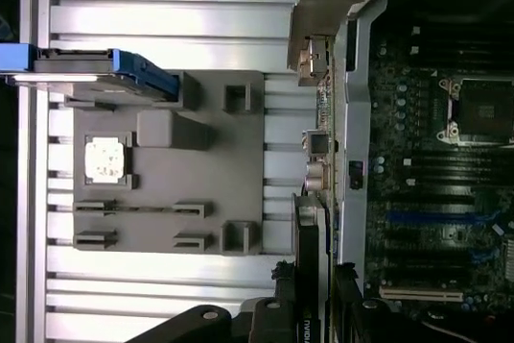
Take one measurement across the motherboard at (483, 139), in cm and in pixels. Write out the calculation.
Actual size ~ 30.6 cm
Edge pixels: (483, 27), (483, 310)
Apparent size = 310 - 27 = 283 px
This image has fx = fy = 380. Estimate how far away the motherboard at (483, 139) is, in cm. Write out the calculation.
Distance from the camera = focal length * actual size / apparent size = 380 * 30.6 / 283 = 41.1 cm
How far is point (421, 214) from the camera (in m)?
0.407
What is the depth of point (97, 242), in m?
0.415
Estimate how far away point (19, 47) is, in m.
0.275
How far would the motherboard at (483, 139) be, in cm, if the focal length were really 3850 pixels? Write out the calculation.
Distance from the camera = focal length * actual size / apparent size = 3850 * 30.6 / 283 = 416.3 cm
